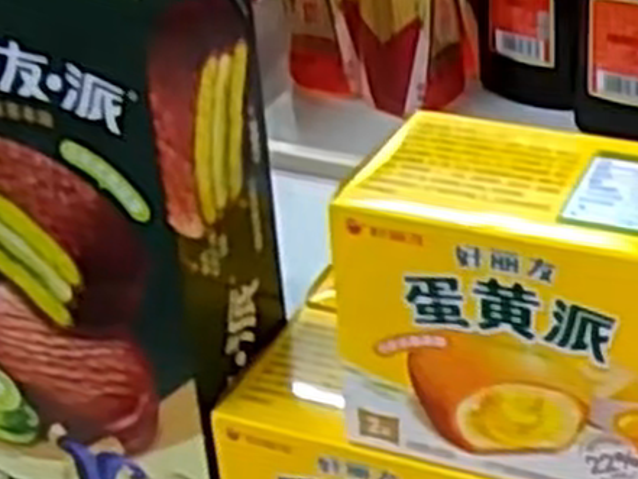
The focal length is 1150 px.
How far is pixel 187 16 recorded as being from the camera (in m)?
0.339

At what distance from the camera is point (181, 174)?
1.145 feet

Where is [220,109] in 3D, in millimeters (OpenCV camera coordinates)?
(-30, -41, 361)

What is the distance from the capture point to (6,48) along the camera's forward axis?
34.7 centimetres

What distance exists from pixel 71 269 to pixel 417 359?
0.387 feet

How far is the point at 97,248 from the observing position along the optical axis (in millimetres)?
366

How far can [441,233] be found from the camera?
30.9cm

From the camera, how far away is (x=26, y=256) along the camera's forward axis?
385 mm

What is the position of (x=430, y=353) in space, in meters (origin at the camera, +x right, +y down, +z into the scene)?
(0.033, 0.033, 0.334)

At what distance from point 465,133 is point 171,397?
128 millimetres

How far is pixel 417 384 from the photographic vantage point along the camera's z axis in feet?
1.118

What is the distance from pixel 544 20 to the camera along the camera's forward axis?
0.768 metres

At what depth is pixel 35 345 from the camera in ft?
1.327

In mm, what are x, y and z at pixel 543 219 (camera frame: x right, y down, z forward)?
(60, -5, 304)

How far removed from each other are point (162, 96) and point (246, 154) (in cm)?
5.3
